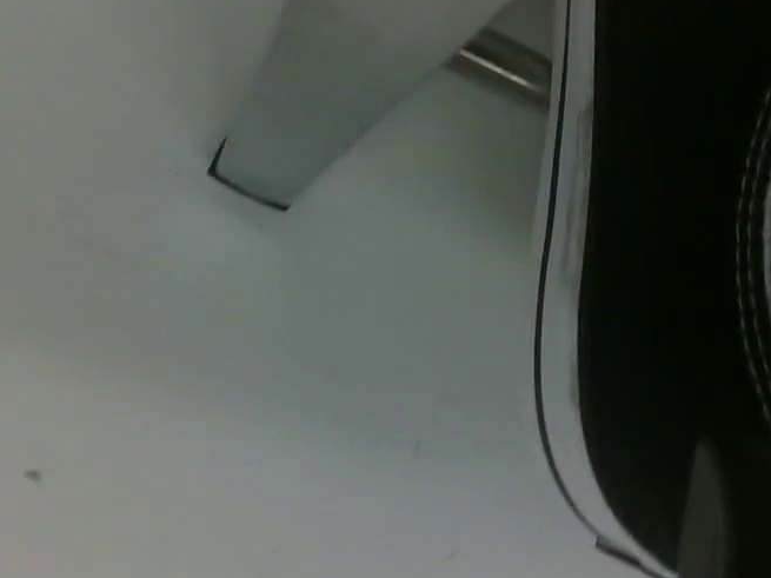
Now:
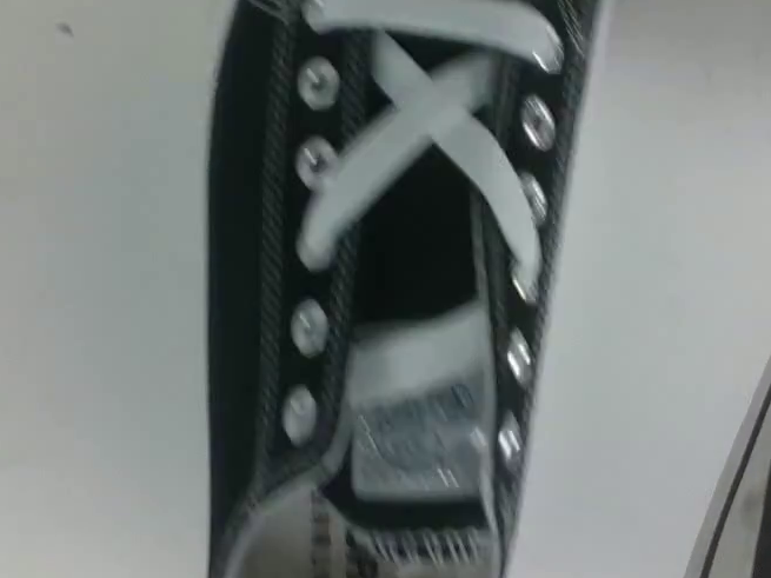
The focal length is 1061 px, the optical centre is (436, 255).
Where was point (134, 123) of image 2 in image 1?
[134, 551]
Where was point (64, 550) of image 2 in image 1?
out of view
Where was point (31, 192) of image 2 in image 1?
out of view
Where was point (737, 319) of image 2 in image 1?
out of view
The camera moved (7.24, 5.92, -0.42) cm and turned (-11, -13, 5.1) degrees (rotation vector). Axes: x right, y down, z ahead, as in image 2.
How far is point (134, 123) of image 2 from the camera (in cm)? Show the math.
Match in image 1: (134, 551)
Lens distortion: small
Without the rotation = (134, 551) rotated by (11, 13, -5.1) degrees = (405, 347)
Shift in x = 405 - 134 = 271 px
Pixels from centre = 405 - 436 = -31 px
Depth = (focal length * move right - pixels from centre * move ahead) / shift = (1061 * 7.24 - (-31) * (-0.42)) / 271 = (7681.64 - 13.02) / 271 = 7668.62 / 271 = 28.3 cm
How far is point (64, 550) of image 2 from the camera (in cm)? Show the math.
Match in image 1: out of view, so can't triangulate
Estimated depth ≈ 29.2 cm
